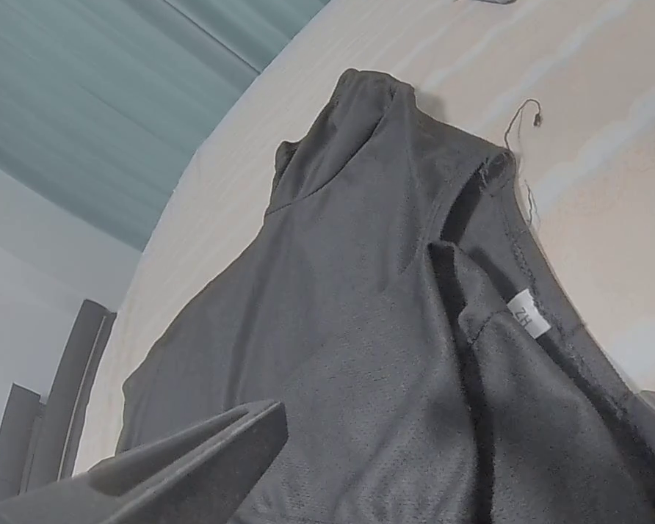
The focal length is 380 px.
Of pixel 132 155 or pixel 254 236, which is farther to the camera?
pixel 132 155

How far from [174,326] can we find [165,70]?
1571 millimetres

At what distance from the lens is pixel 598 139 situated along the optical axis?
0.12m

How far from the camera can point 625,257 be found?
0.10 m

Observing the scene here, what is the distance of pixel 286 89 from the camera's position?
0.69 meters

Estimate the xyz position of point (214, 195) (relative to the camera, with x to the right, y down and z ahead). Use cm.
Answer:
(-20.8, -11.6, 70.6)

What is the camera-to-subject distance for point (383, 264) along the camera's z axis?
0.20 meters

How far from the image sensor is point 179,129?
1.89 metres

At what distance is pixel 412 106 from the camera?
0.21 m

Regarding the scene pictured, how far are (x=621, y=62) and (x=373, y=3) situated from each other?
0.55 meters

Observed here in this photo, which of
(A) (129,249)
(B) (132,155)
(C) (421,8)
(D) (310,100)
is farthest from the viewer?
(A) (129,249)

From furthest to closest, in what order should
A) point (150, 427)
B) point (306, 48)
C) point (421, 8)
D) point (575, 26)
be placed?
point (306, 48), point (150, 427), point (421, 8), point (575, 26)

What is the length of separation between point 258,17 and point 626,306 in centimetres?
171.3

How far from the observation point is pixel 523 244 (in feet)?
0.45

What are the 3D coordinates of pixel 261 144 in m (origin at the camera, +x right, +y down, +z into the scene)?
(-0.109, -0.179, 0.596)

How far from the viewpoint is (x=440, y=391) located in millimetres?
129

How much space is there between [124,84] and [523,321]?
2074mm

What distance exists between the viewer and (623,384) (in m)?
0.09

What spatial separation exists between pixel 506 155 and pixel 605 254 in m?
0.07

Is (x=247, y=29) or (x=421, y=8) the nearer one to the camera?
(x=421, y=8)

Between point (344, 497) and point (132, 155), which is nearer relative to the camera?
point (344, 497)

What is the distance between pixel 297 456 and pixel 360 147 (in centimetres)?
21.0

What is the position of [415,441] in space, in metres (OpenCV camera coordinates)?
(0.028, 0.064, 0.128)
